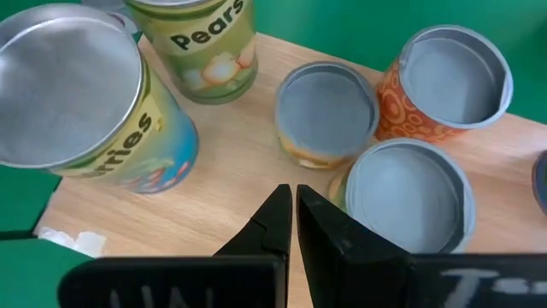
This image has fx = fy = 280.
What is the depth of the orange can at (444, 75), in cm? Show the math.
Physical size ≈ 6.7 cm
Edges: (443, 140), (446, 26)
Apparent size = √((446 - 443)² + (140 - 26)²) = 114 px
Depth = focal length × physical size / apparent size = 280 × 6.7 / 114 = 16.5 cm
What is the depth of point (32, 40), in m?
0.111
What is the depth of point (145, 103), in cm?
11.2
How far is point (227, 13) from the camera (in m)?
0.128
